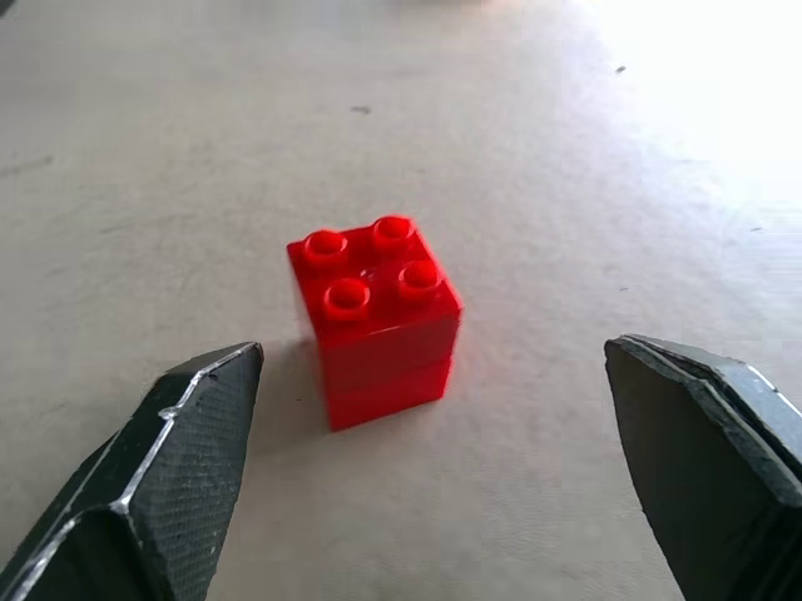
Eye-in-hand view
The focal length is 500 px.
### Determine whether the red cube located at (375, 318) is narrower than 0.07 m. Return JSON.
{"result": true}

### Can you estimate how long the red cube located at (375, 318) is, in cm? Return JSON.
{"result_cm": 4.6}

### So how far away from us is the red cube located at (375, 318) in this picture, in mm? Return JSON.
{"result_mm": 100}

